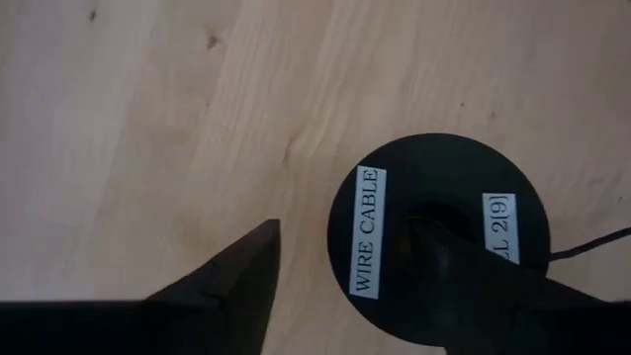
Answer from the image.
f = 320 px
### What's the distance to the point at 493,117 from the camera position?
About 5.3 inches.

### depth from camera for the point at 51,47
Its depth is about 6.9 inches.

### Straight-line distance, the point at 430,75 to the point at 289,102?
Roughly 2.5 inches in a straight line.

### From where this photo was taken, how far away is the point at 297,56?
About 5.9 inches.

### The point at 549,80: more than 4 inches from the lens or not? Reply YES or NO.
YES

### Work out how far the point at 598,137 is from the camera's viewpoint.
5.0 inches from the camera.

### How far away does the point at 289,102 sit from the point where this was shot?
That's 5.9 inches.

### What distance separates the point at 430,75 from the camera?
Approximately 5.5 inches.

